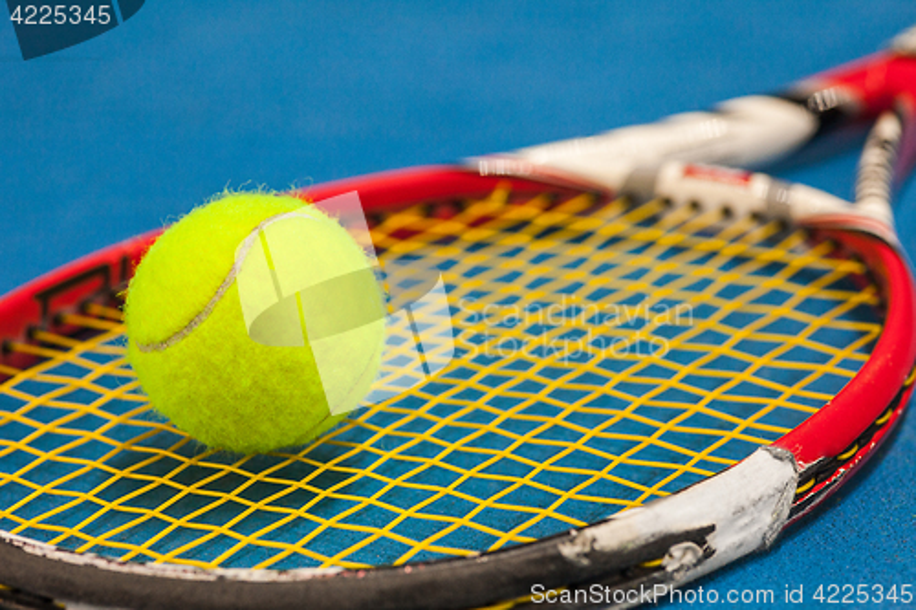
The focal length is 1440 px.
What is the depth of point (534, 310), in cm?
47.0
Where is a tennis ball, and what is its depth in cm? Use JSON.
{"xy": [255, 323], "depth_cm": 36.2}
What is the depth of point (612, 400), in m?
0.427
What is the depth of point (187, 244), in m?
0.371
